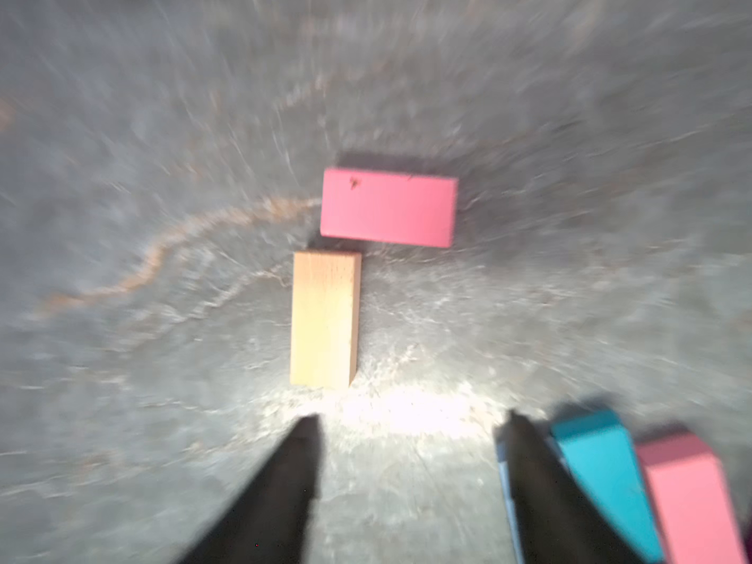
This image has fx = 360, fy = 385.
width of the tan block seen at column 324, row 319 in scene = 3.2 cm.
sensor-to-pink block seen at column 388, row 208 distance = 16.1 cm.
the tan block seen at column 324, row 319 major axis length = 6.1 cm.
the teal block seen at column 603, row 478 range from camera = 16.1 cm.
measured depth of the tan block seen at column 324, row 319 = 16.8 cm.
